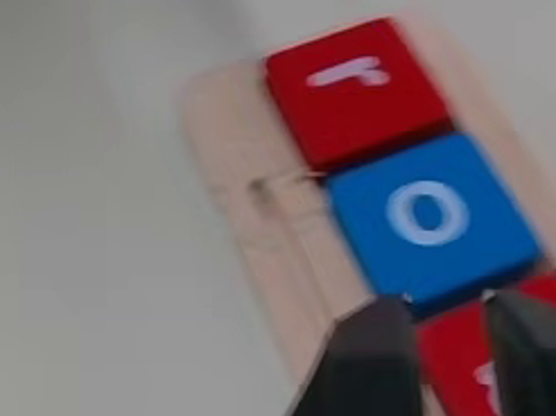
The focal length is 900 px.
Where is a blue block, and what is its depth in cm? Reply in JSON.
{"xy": [432, 227], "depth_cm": 17.0}
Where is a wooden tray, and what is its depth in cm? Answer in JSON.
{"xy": [297, 256], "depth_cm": 17.3}
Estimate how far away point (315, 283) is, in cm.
17.0
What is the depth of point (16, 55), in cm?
20.0
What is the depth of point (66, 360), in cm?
16.5
